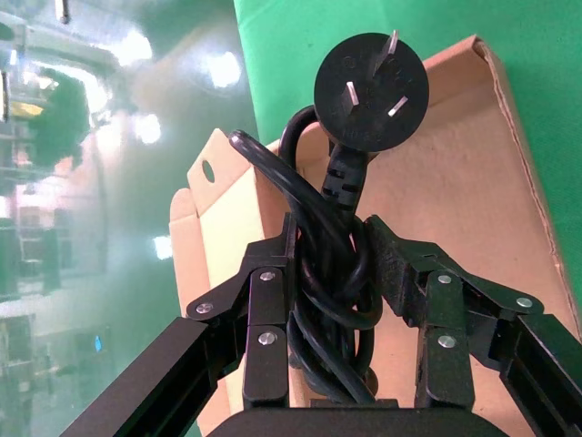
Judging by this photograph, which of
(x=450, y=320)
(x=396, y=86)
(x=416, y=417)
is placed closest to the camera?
(x=416, y=417)

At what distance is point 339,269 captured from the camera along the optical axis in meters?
0.15

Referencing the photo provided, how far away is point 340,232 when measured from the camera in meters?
0.15

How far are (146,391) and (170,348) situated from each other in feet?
0.04

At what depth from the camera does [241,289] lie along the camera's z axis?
118 millimetres

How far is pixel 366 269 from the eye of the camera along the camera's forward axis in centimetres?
15.2

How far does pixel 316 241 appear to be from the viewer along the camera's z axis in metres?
0.15

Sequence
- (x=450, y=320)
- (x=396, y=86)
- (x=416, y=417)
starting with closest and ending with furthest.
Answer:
(x=416, y=417) < (x=450, y=320) < (x=396, y=86)

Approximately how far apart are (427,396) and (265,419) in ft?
0.11

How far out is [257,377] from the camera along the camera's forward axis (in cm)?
8.5

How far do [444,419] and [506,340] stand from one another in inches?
1.91

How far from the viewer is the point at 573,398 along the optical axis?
0.264 ft

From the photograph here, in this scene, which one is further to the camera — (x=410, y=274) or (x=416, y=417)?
(x=410, y=274)

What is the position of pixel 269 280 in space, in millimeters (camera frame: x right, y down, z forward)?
(-6, 18, 117)

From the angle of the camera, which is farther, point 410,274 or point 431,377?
point 410,274

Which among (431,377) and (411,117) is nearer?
(431,377)

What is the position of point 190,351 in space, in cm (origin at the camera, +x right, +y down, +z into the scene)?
(-2.4, 3.2, 9.6)

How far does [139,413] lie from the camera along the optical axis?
80mm

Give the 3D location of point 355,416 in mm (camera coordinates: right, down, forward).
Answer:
(12, 36, 71)

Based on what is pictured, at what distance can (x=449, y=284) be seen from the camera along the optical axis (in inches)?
4.44

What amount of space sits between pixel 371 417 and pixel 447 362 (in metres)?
0.03

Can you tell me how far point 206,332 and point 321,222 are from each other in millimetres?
63

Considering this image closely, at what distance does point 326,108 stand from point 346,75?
1.4 centimetres
